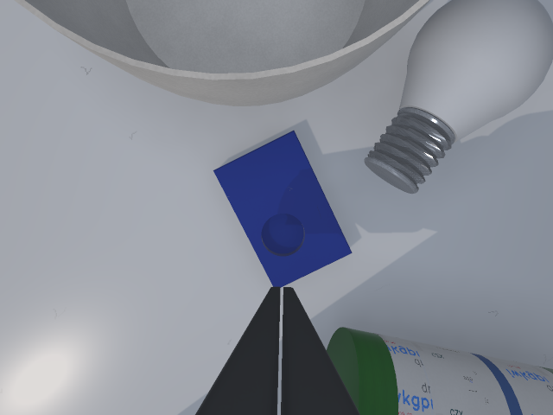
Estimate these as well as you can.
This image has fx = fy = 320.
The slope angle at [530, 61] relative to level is 21°.
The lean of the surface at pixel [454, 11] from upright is 33°.
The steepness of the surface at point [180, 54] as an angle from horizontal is 0°.
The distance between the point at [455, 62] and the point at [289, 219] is 9.1 cm.
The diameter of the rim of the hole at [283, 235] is 2.1 cm.
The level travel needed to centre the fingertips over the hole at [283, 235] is 1.5 cm.
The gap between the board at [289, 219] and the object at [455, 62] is 2.3 cm.
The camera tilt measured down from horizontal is 83°.
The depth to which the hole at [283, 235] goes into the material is 0.5 cm.
